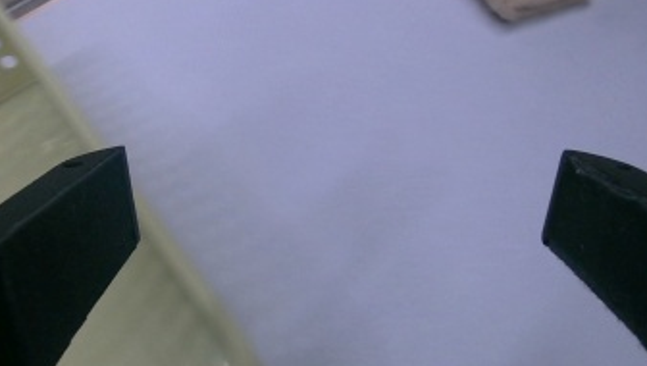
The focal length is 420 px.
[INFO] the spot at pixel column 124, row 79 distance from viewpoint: 11.4 in.
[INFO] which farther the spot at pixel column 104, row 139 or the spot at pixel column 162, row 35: The spot at pixel column 162, row 35.
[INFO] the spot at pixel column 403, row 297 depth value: 8.2 in.
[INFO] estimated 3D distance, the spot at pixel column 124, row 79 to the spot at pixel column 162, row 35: 1.9 in.
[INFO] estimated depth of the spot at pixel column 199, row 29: 12.2 in.
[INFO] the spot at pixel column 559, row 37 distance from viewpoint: 11.2 in.
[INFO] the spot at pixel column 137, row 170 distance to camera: 10.0 in.
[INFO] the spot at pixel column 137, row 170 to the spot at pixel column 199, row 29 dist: 4.9 in.
